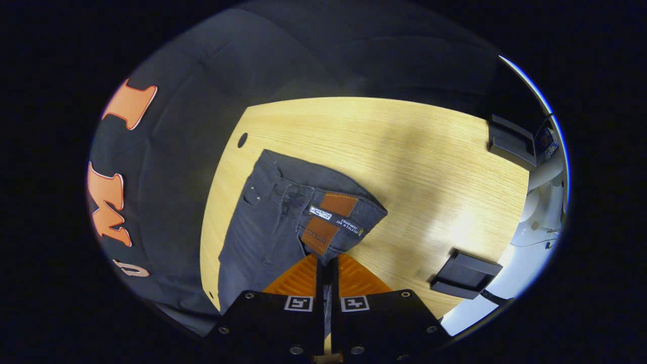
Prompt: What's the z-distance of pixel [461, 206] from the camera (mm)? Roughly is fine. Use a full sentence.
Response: Pixel [461, 206] lies at roughly 130 mm from the camera.

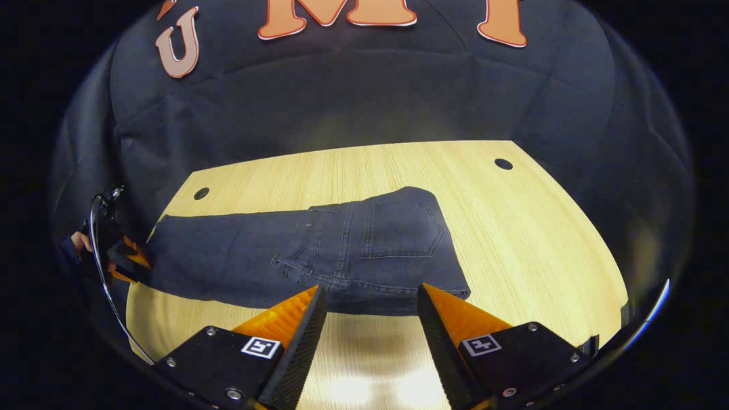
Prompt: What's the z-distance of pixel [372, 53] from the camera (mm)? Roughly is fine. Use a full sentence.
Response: Pixel [372, 53] lies at roughly 197 mm from the camera.

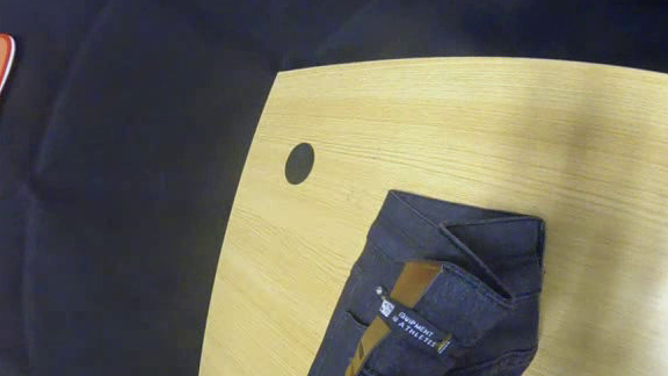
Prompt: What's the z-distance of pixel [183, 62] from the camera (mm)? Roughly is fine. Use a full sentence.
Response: Pixel [183, 62] lies at roughly 431 mm from the camera.

